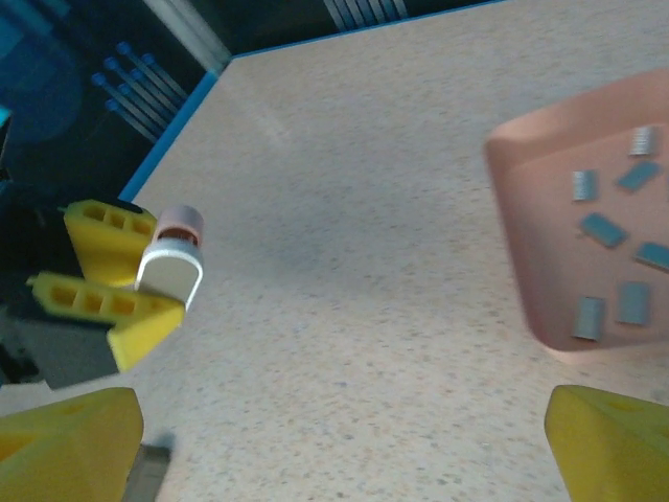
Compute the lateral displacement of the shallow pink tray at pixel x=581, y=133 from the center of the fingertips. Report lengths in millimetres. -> 183 mm right
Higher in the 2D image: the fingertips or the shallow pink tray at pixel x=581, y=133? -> the shallow pink tray at pixel x=581, y=133
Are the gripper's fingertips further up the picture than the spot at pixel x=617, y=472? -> yes
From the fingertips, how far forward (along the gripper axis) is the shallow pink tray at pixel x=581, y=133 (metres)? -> 0.248 m
